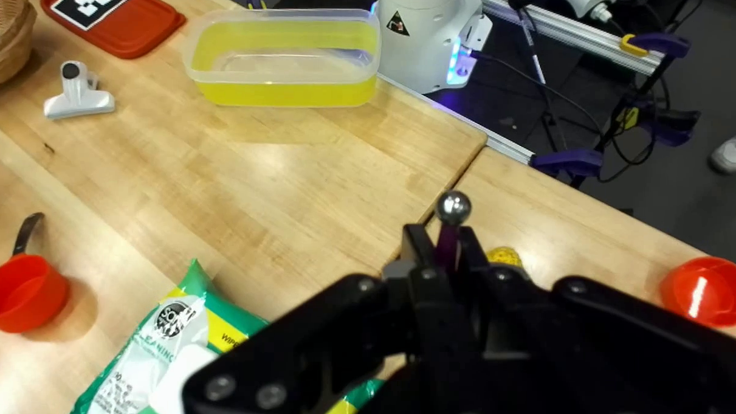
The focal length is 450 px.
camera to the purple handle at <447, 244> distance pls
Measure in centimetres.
Roughly 15.9 centimetres from the viewpoint.
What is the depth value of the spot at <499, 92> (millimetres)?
683 millimetres from the camera.
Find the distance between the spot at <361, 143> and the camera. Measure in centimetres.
54.4 centimetres, roughly.
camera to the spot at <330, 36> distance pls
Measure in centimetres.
Around 57.3 centimetres.
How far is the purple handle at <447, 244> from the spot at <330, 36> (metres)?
0.481 metres or so.
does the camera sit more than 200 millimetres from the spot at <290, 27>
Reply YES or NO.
YES.
